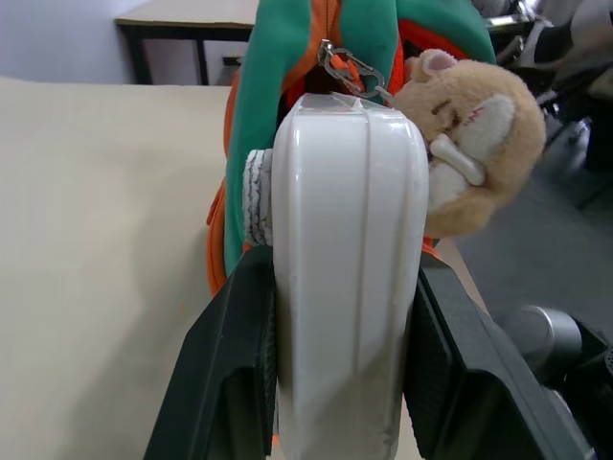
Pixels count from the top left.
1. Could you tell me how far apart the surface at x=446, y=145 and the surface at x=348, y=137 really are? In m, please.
0.077 m
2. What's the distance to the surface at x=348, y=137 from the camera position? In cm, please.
6.5 cm
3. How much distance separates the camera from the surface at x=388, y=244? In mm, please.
64 mm
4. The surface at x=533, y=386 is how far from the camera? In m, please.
0.056 m
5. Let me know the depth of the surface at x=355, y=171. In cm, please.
6.4 cm
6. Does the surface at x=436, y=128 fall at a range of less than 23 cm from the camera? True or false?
true
